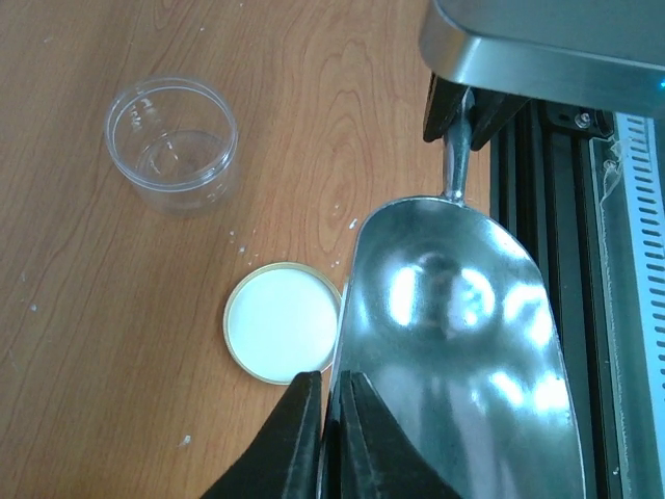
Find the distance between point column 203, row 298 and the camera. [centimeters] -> 29.1 centimeters.
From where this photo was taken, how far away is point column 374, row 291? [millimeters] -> 143 millimeters.
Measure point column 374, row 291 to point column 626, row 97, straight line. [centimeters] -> 9.8 centimeters.
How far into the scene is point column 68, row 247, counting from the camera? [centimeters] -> 29.1 centimeters.
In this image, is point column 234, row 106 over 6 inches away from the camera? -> Yep.
